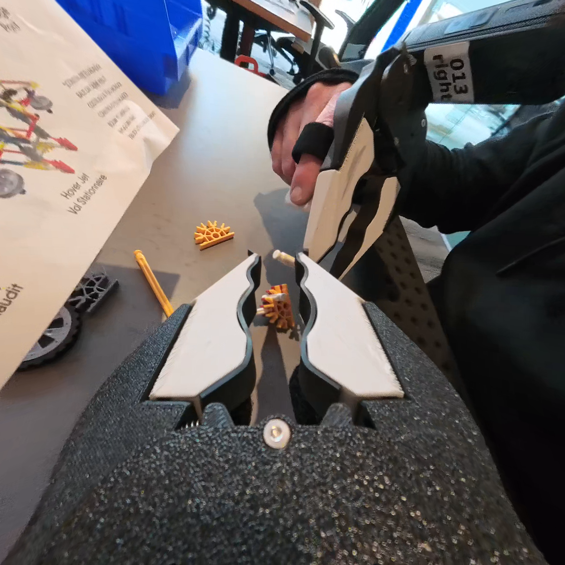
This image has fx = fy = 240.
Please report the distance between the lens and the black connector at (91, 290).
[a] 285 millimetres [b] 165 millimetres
b
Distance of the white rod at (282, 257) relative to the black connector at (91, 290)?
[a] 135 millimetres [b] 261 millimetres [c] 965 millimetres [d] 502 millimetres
a
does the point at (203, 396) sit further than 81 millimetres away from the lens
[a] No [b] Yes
a
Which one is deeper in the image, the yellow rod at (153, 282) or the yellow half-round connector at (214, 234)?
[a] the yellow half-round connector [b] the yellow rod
a
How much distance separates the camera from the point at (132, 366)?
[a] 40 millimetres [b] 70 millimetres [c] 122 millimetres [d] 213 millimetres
b
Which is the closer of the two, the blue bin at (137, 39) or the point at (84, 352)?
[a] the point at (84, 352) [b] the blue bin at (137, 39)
a
